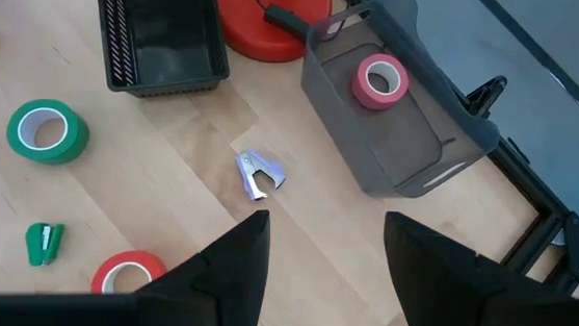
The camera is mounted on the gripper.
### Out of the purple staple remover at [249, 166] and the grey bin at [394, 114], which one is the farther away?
The grey bin

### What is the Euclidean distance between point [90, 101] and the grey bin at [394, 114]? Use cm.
About 34.6 cm

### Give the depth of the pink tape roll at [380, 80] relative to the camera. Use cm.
About 41.1 cm

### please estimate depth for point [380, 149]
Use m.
About 0.403 m

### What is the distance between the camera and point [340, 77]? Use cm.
About 41.3 cm

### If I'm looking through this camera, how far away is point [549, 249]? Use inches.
About 15.9 in

